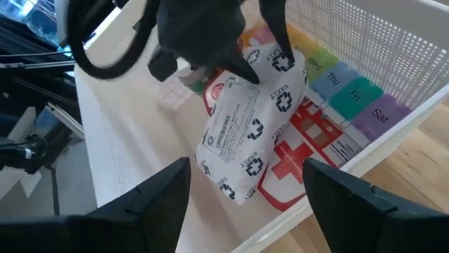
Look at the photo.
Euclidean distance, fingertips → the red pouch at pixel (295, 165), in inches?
7.1 inches in a straight line.
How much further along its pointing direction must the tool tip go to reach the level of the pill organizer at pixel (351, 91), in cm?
Roughly 14.9 centimeters ahead of the tips.
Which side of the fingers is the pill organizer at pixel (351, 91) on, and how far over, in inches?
Probably 4.9 inches right.
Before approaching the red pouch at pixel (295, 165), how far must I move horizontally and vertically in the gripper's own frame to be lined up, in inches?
Shift 2.7 inches right and 3.3 inches down.
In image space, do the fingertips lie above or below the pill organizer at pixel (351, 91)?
The fingertips appear below the pill organizer at pixel (351, 91) in the photo.
